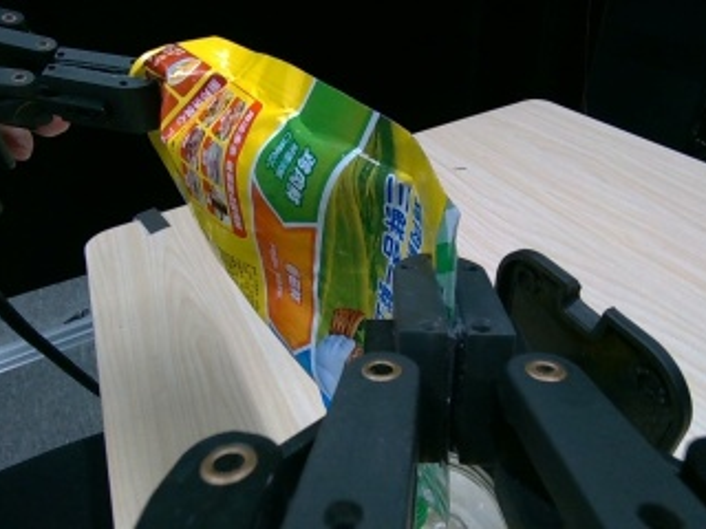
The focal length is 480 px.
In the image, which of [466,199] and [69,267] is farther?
[69,267]

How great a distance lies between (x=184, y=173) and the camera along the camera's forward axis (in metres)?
0.197

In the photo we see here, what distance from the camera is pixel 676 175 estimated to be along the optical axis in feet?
1.536

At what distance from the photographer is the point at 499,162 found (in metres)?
0.527

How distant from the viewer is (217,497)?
53 millimetres

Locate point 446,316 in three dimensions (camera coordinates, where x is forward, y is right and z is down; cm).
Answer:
(8.4, 1.7, 0.9)

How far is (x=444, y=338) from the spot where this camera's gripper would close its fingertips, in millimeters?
34

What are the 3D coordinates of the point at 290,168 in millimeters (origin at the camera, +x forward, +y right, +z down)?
(150, -19, -30)

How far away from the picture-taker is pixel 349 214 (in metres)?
0.142

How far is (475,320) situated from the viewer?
81 mm

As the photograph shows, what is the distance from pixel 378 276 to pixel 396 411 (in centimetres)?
8.4

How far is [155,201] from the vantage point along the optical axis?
1.287m

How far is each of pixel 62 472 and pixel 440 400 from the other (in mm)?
417

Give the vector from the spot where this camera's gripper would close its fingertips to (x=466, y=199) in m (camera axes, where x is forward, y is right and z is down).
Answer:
(0.364, 0.097, -0.072)

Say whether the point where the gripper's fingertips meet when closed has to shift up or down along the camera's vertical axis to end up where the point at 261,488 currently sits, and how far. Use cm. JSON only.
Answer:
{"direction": "down", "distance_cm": 1.8}

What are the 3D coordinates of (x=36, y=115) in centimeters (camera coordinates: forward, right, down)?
(20.8, -13.0, -6.2)

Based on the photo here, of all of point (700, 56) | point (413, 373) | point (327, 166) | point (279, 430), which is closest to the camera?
point (413, 373)

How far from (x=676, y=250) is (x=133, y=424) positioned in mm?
430

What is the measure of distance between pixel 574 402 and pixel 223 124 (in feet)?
0.494

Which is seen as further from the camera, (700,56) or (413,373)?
(700,56)

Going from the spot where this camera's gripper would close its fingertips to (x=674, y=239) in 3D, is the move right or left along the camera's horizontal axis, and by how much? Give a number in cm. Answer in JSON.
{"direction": "right", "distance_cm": 25.8}

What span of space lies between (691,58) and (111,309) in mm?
1588

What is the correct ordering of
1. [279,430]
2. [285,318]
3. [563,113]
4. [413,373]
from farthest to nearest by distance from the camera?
[563,113] → [279,430] → [285,318] → [413,373]

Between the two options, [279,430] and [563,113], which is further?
[563,113]

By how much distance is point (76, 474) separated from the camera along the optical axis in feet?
1.265

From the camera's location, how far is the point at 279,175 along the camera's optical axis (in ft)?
0.507

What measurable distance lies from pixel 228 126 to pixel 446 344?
0.412 feet
